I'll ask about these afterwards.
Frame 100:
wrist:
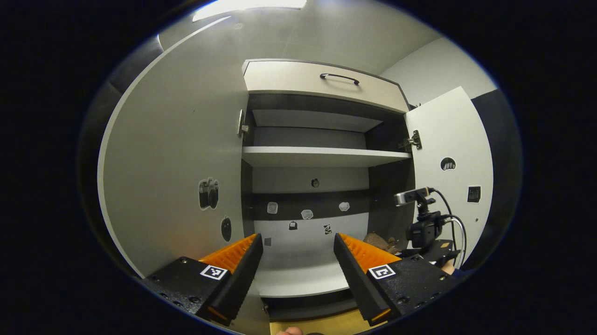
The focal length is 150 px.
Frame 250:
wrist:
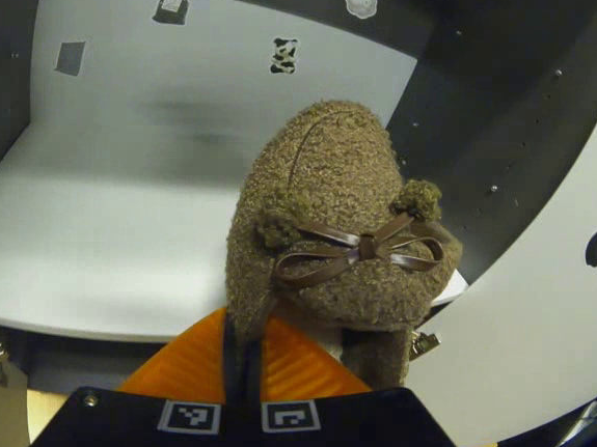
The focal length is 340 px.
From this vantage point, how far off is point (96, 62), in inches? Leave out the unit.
10.0
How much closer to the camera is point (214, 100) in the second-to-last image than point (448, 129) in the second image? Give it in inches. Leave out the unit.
9.3
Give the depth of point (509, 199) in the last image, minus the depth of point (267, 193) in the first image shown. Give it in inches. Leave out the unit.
-9.1
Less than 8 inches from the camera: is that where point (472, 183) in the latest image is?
no
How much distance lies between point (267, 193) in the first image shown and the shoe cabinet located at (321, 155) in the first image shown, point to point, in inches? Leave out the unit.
11.2
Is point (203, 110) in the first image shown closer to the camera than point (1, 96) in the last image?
yes
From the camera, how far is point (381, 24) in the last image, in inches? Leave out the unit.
12.7
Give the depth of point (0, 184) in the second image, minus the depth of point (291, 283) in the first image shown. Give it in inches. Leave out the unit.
-7.2
